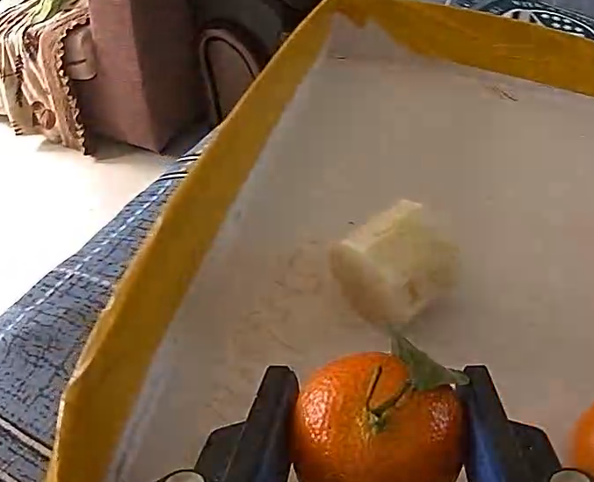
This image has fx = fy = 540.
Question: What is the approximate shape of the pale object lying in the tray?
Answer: Roughly cylindrical

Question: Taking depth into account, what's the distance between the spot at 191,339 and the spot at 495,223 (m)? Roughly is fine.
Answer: 0.13 meters

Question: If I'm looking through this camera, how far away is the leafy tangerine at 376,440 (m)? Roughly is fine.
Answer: 0.09 meters

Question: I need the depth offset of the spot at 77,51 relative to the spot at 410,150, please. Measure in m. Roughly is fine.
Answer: 1.10 meters

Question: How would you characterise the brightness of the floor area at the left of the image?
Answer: The floor area at the left appears very bright and nearly overexposed.

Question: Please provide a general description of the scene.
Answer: A gripper with dark fingers holds an orange citrus fruit with a green leaf above a shallow, pale-bottomed tray with yellow edges. A pale, chunky piece that resembles cut food lies in the tray, and another orange object is partly visible at the right edge. The tray rests on a blue patterned fabric, with brown furniture and a light floor in the background.

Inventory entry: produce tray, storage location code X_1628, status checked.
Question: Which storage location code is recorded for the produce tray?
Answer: X_1628

